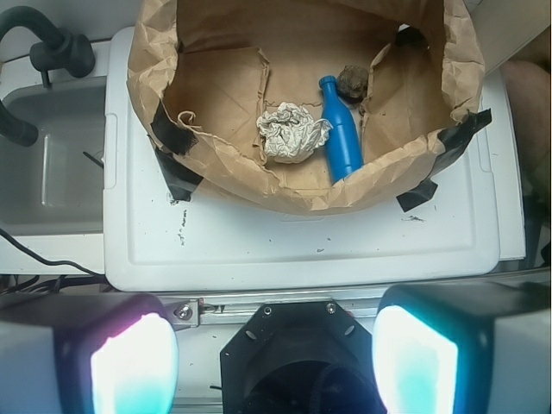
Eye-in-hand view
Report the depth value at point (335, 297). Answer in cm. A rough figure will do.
29 cm
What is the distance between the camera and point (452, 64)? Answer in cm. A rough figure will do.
20 cm
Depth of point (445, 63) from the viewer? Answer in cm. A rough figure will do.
20 cm
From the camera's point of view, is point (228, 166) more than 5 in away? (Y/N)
Y
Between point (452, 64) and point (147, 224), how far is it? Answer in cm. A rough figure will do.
31 cm
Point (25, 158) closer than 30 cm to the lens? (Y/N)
N
